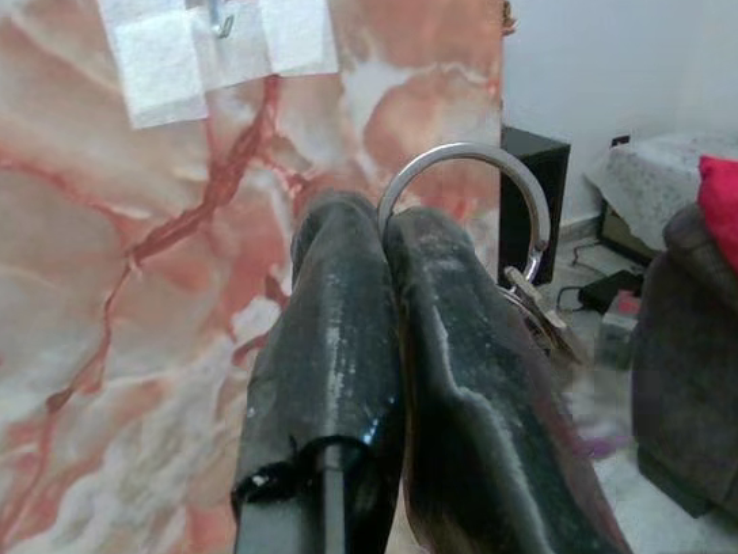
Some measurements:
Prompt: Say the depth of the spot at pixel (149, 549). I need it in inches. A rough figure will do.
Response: Roughly 13in from the viewpoint.

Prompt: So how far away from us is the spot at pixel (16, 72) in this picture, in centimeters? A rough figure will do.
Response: I'd say 20cm.

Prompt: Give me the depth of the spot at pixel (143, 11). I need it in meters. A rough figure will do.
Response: 0.21m, roughly.

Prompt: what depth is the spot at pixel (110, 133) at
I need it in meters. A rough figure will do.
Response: The camera is 0.22m from the spot at pixel (110, 133).

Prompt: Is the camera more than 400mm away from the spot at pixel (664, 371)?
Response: yep

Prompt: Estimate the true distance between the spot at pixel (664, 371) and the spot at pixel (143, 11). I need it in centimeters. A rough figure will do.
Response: ~99cm

